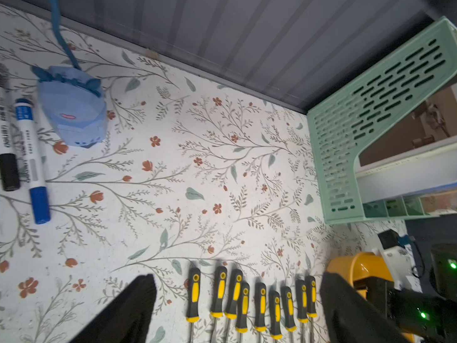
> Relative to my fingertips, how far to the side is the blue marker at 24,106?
Left by 25 centimetres
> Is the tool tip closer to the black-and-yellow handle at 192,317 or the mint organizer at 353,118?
The black-and-yellow handle
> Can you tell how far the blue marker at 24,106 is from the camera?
25 centimetres
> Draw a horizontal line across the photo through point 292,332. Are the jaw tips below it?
No
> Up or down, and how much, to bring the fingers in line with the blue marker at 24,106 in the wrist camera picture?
Up by 3 centimetres
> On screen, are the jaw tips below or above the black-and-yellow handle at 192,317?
Above
